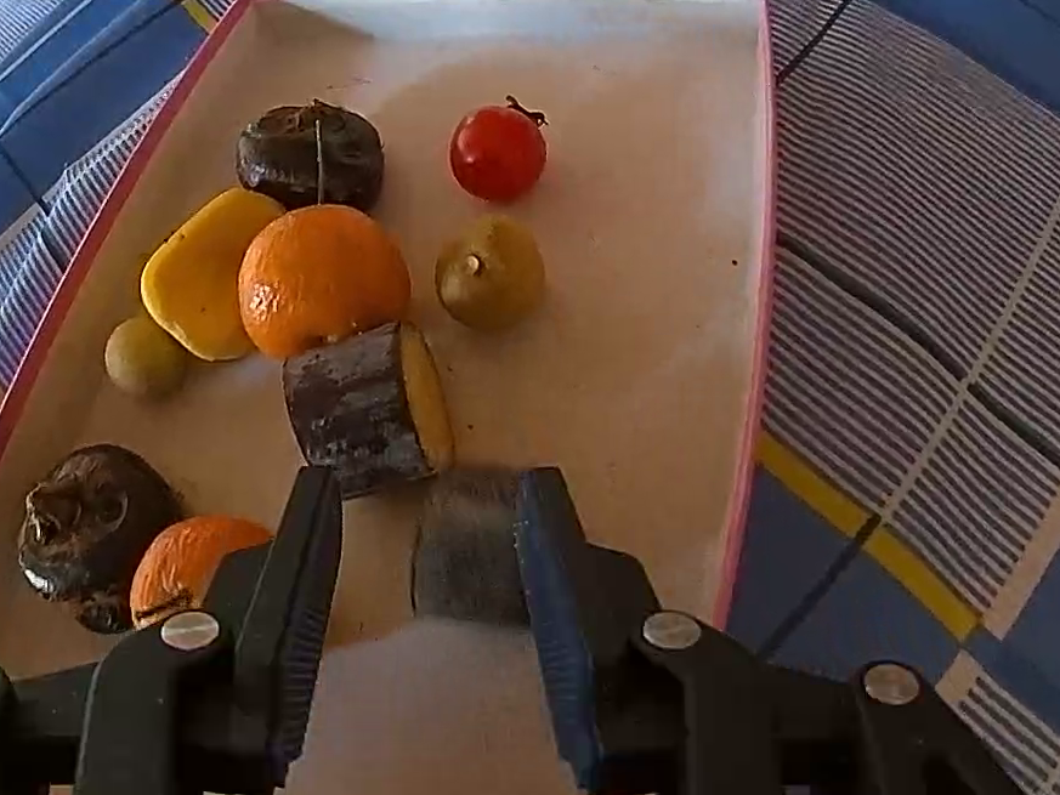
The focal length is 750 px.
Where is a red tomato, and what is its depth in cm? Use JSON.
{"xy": [498, 151], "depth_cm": 19.2}
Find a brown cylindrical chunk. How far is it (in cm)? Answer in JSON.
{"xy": [363, 403], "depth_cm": 14.5}
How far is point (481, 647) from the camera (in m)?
0.145
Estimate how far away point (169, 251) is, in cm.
18.2
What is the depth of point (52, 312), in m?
0.200
